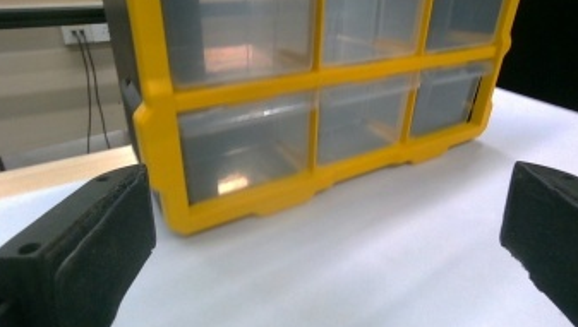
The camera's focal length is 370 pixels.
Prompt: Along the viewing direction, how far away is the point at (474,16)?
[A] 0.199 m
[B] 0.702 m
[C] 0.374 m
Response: [C] 0.374 m

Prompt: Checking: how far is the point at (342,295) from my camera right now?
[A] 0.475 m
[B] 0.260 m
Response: [B] 0.260 m

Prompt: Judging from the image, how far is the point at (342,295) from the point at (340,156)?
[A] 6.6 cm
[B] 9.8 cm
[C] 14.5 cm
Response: [C] 14.5 cm

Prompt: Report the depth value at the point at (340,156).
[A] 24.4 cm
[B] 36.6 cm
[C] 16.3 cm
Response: [B] 36.6 cm

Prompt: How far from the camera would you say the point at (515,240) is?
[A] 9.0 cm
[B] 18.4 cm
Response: [A] 9.0 cm

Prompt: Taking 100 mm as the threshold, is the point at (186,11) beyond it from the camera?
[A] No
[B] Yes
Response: [B] Yes

